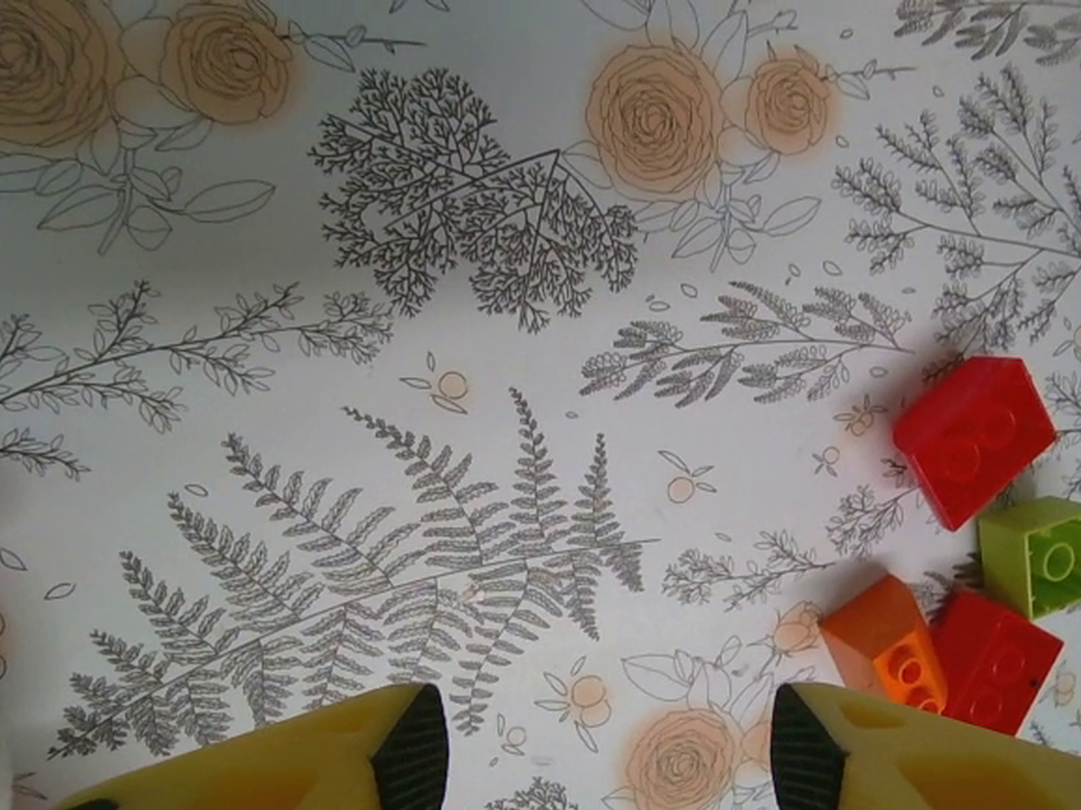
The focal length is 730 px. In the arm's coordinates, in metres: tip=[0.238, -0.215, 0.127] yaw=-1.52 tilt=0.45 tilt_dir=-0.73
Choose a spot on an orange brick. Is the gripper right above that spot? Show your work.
Orange brick: pixel (889, 646)
Where the gripper would land: (472, 524)
Gap right in the picture ≈ 0.117 m
Gap up in the picture ≈ -0.042 m
Picture right, in the arm's axes = (cos(yaw), sin(yaw)) = (cos(-1.52), sin(-1.52)) = (0.051, -0.999)
Picture up, in the arm's axes = (-sin(yaw), cos(yaw)) = (0.999, 0.051)
Move = gap right × picture right + gap up × picture up = 0.117 × (0.051, -0.999) + (-0.042) × (0.999, 0.051) = (-0.036, -0.119) m
Goal = tip + move = (0.238, -0.215) + (-0.036, -0.119) = (0.202, -0.334) m
Length of the move = √((-0.036)² + (-0.119)²) = 0.124 m
Lined up (within 0.02 m)? 0.124 ≥ 0.02, so no
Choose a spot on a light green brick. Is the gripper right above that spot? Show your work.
Light green brick: pixel (1042, 554)
Where the gripper would land: (472, 524)
Gap right in the picture ≈ 0.182 m
Gap up in the picture ≈ -0.023 m
Picture right, in the arm's axes = (cos(yaw), sin(yaw)) = (cos(-1.52), sin(-1.52)) = (0.051, -0.999)
Picture up, in the arm's axes = (-sin(yaw), cos(yaw)) = (0.999, 0.051)
Move = gap right × picture right + gap up × picture up = 0.182 × (0.051, -0.999) + (-0.023) × (0.999, 0.051) = (-0.014, -0.183) m
Goal = tip + move = (0.238, -0.215) + (-0.014, -0.183) = (0.224, -0.398) m
Length of the move = √((-0.014)² + (-0.183)²) = 0.184 m
Lined up (within 0.02 m)? 0.184 ≥ 0.02, so no
